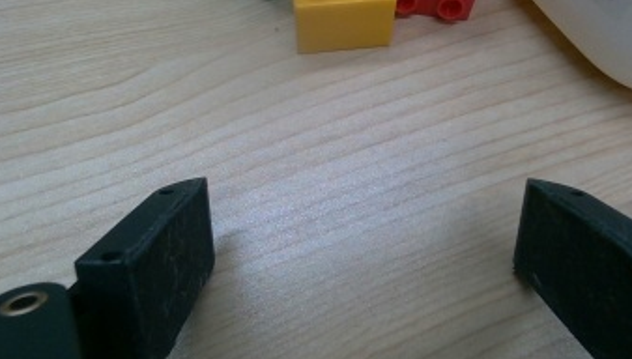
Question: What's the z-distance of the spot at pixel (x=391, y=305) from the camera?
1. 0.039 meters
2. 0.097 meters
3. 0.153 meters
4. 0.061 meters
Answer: 2. 0.097 meters

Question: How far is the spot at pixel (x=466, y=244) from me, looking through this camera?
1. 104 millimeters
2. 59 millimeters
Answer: 1. 104 millimeters

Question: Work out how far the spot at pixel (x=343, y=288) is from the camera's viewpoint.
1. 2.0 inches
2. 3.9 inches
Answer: 2. 3.9 inches

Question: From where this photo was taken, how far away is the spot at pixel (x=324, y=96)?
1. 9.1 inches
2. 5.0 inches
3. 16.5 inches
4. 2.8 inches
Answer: 2. 5.0 inches

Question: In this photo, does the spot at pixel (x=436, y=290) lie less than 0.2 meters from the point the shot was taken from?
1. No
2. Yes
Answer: 2. Yes

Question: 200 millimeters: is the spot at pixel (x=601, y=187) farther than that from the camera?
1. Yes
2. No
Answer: 2. No

